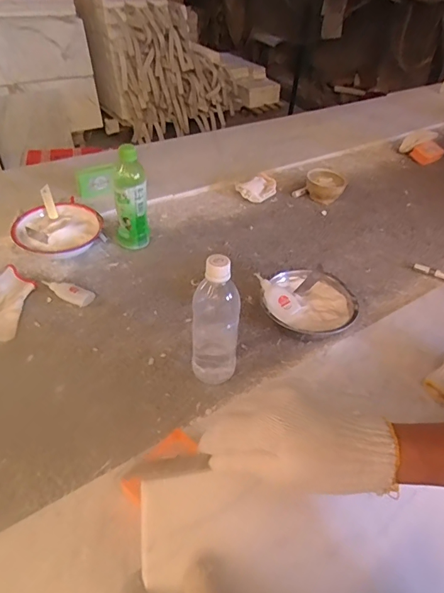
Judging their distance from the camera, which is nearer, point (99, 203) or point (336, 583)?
point (336, 583)

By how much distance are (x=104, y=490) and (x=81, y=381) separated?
174 mm

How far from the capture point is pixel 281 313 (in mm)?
692

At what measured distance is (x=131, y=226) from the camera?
82.0cm

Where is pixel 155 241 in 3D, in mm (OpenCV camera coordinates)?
(-136, -113, 876)

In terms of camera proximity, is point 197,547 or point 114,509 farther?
point 114,509

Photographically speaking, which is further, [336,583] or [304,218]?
[304,218]

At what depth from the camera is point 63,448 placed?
54.2 centimetres

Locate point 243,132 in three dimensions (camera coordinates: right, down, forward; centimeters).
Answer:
(6.5, -50.4, 131.2)

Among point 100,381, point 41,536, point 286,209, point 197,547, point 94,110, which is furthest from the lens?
point 94,110

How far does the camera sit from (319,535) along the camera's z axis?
0.377 meters

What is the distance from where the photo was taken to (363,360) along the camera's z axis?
0.680m

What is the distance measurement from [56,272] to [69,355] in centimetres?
20.8

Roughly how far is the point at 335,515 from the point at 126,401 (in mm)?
323

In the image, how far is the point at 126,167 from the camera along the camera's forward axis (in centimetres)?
74.9

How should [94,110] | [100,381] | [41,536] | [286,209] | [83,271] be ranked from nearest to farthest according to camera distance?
[41,536], [100,381], [83,271], [286,209], [94,110]

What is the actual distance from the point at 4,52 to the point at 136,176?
204.9cm

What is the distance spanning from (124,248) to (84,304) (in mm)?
167

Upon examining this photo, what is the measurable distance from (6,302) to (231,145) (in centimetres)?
84.0

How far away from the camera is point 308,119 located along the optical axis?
138.8cm

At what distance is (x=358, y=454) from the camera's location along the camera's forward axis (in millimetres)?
308

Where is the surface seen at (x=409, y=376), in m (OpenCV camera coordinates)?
(0.293, 0.126, 0.669)

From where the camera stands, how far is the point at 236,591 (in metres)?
0.335
